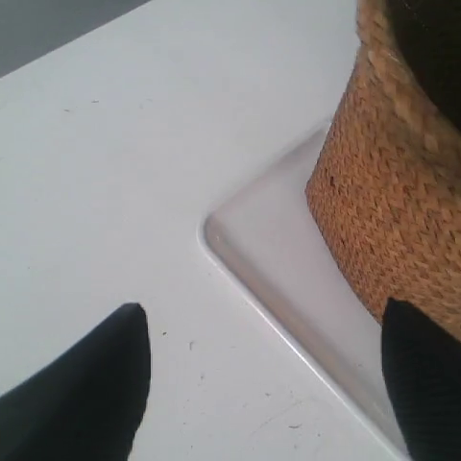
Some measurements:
[request] What's the z-distance of the white tray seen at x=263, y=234 from the camera? Tell me briefly.
[reply] Its depth is about 0.395 meters.
